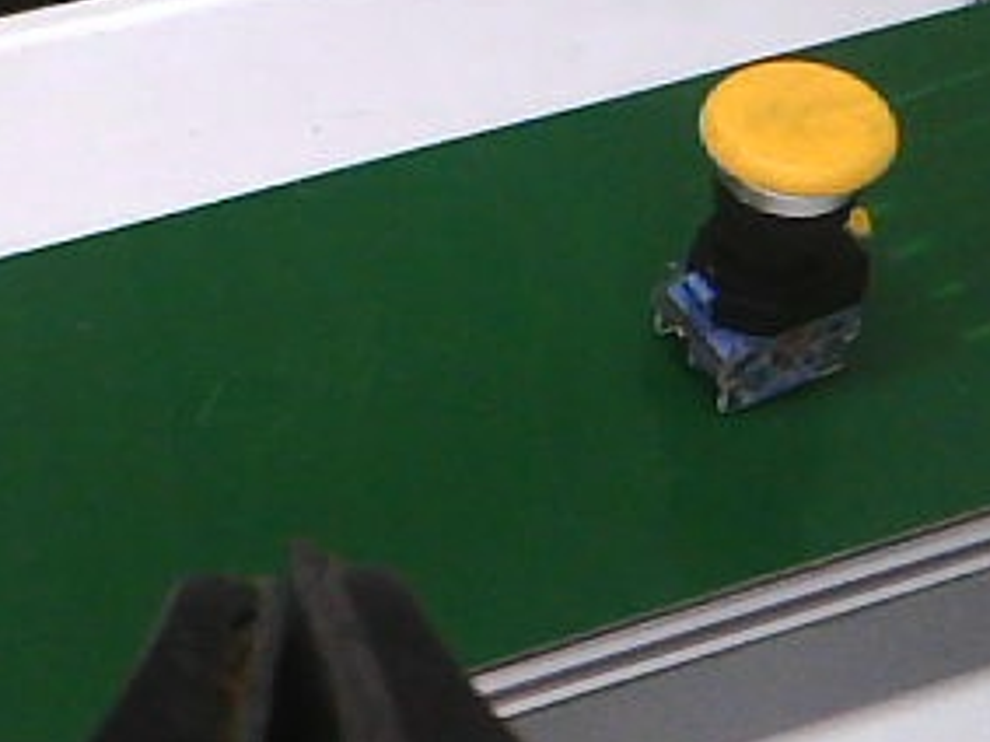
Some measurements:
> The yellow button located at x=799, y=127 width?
1.4 inches
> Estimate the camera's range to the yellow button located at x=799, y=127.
13.1 inches
